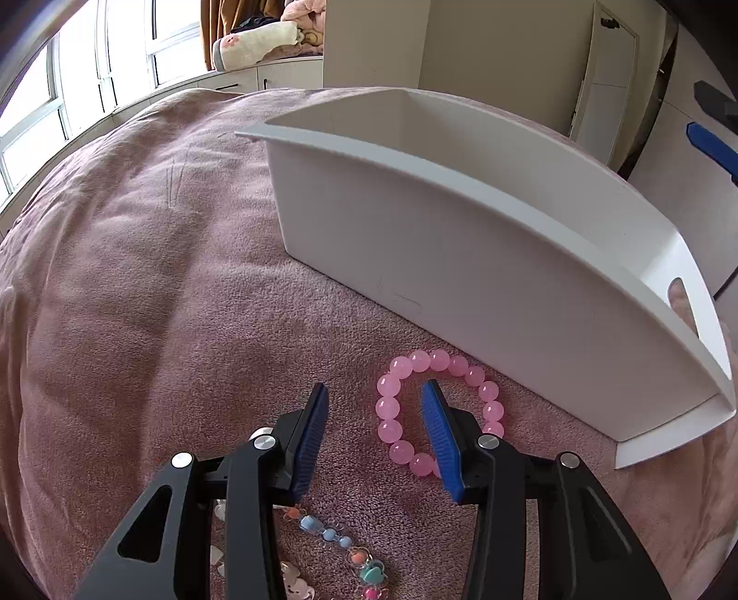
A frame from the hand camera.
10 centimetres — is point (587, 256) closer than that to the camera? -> yes
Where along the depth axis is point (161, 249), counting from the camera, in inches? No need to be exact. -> It's 7 inches away.
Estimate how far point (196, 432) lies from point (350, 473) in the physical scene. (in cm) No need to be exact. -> They're about 8 centimetres apart.
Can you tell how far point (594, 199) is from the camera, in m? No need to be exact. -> Approximately 0.17 metres.
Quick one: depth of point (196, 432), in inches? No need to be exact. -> Point (196, 432) sits about 5 inches away.
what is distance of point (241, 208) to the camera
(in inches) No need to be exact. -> Maybe 8 inches.
